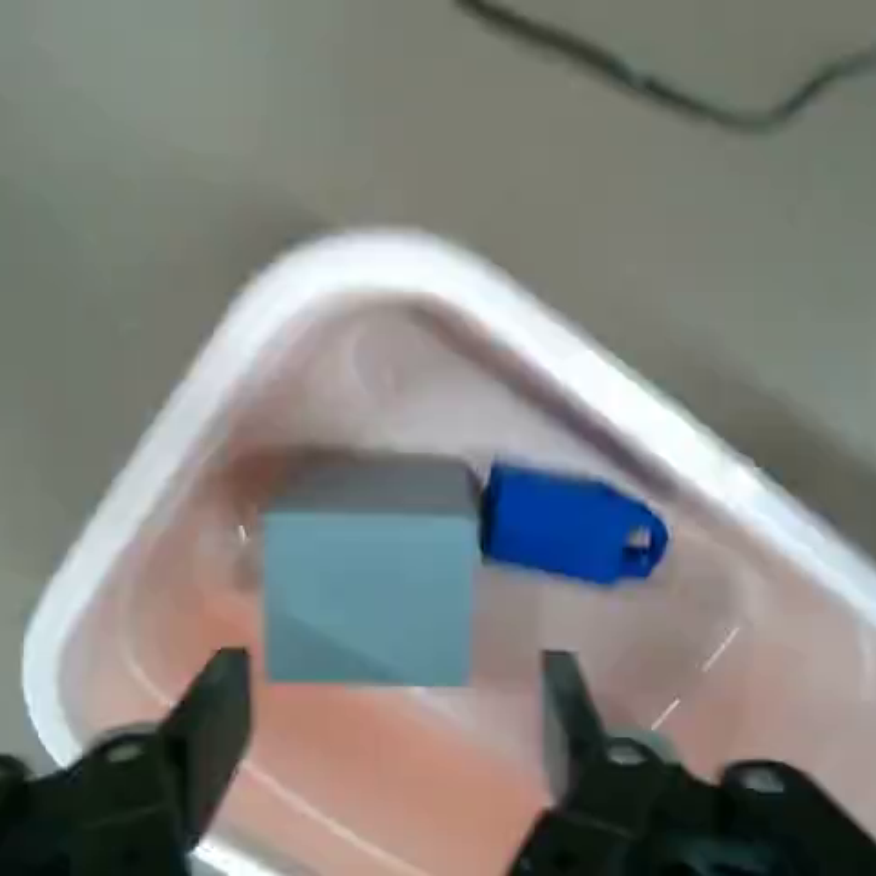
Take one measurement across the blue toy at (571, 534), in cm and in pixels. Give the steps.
Real size ≈ 5.1 cm
Endpoints: (562, 577), (585, 478)
Apparent size = √((585 − 562)² + (577 − 478)²) = 102 px
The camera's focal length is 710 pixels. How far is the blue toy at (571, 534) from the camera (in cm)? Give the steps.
Distance = focal length × real size ÷ apparent size = 710 × 5.1 ÷ 102 = 35.5 cm
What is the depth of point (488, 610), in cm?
38.9
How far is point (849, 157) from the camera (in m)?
0.356
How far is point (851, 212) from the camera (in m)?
0.361
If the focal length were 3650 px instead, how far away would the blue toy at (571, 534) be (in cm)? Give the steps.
Distance = focal length × real size ÷ apparent size = 3650 × 5.1 ÷ 102 = 182.5 cm
